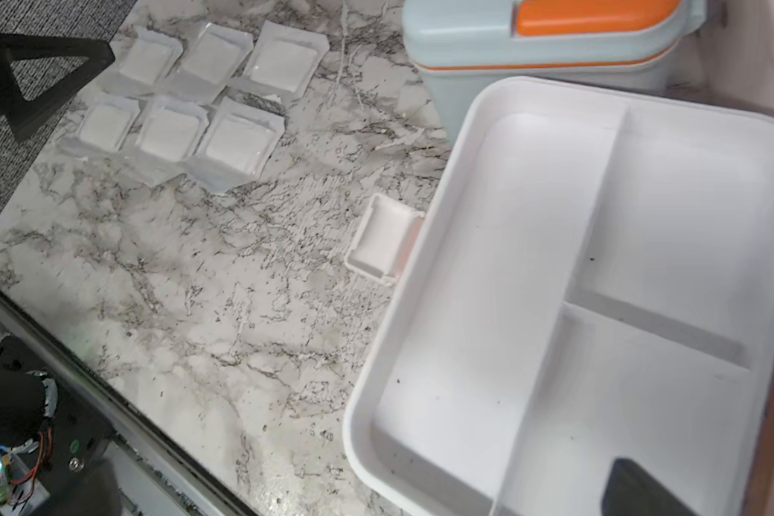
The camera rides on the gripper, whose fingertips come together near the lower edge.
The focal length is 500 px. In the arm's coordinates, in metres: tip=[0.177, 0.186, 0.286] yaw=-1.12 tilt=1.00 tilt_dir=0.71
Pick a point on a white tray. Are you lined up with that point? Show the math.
White tray: pixel (579, 279)
Going straight down, the gripper lands at: (490, 497)
Offset right in the image ≈ 0.052 m
Offset up in the image ≈ 0.092 m
Image right, in the arm's axes = (cos(yaw), sin(yaw)) = (cos(-1.12), sin(-1.12)) = (0.436, -0.900)
Image up, in the arm's axes = (-sin(yaw), cos(yaw)) = (0.900, 0.436)
Move = offset right × image right + offset up × image up = 0.052 × (0.436, -0.900) + 0.092 × (0.900, 0.436) = (0.105, -0.007) m
New position = tip + move = (0.177, 0.186) + (0.105, -0.007) = (0.282, 0.179) m
Distance to move = √(0.105² + (-0.007)²) = 0.105 m
Lined up (within 0.02 m)? 0.105 ≥ 0.02, so no
